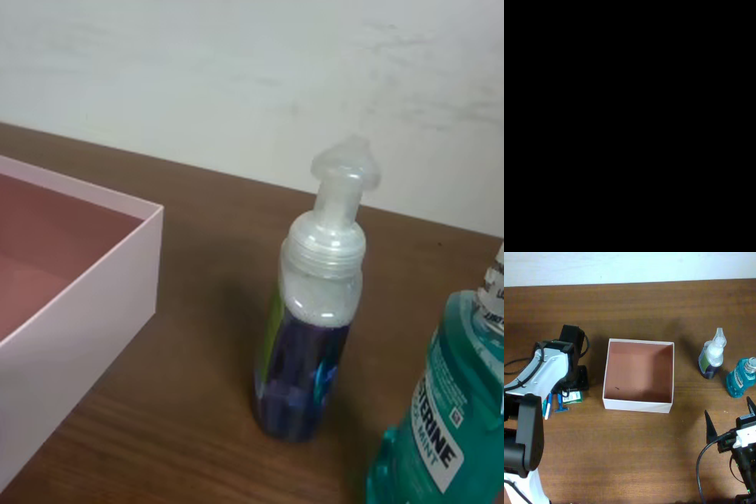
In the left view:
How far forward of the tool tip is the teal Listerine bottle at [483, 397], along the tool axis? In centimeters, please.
6.6 cm.

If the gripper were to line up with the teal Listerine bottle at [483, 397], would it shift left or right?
Right.

